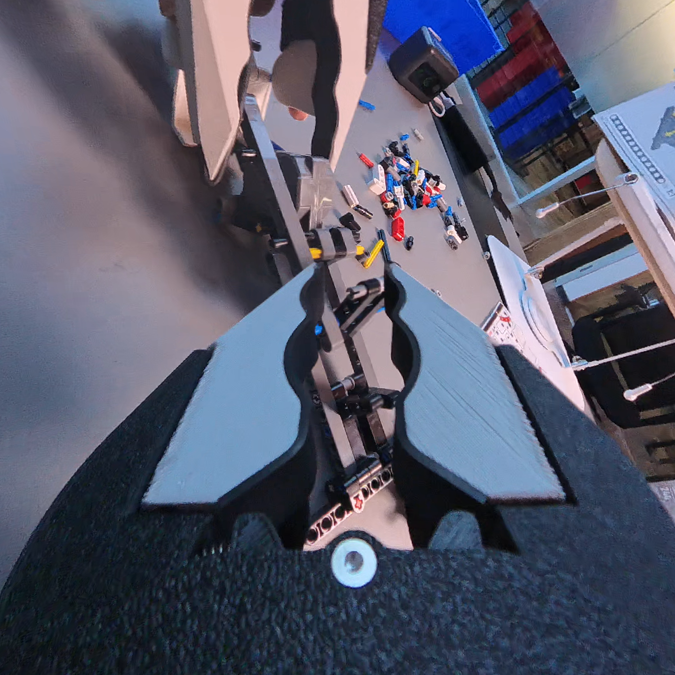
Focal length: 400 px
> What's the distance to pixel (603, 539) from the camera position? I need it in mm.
58 mm
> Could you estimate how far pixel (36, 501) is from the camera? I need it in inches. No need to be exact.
5 in
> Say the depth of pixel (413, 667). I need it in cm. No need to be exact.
5 cm
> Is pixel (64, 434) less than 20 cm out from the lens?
yes
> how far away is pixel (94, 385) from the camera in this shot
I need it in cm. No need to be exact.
14 cm
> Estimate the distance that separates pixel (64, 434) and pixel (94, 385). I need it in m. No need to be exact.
0.02 m
